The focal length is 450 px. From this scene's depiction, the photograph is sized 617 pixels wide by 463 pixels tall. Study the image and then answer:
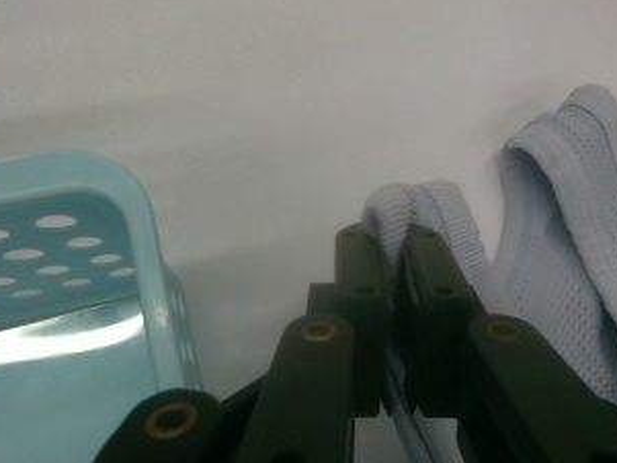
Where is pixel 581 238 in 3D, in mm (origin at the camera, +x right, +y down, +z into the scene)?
(115, 3, 179)

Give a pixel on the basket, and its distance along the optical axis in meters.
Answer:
[31,343], 0.166 meters

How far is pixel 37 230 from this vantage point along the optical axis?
0.365 ft

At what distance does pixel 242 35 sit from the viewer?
0.211m

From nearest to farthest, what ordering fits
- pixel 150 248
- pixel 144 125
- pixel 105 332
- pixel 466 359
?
1. pixel 466 359
2. pixel 150 248
3. pixel 105 332
4. pixel 144 125

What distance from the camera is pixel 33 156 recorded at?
3.92 inches

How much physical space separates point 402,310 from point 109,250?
0.087 m

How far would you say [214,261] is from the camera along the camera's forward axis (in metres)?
0.182

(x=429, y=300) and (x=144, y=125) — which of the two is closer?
(x=429, y=300)

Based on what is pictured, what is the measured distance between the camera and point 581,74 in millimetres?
225

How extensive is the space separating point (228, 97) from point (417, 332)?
0.508 feet

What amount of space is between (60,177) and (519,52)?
222mm

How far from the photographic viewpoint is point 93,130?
19.3 cm

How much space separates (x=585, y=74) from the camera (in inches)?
8.86

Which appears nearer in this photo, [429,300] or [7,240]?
[429,300]

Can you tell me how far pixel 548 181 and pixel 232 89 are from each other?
148 mm

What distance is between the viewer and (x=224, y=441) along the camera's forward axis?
2.33 inches

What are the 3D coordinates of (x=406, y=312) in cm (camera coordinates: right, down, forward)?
(2.0, 1.6, 8.8)
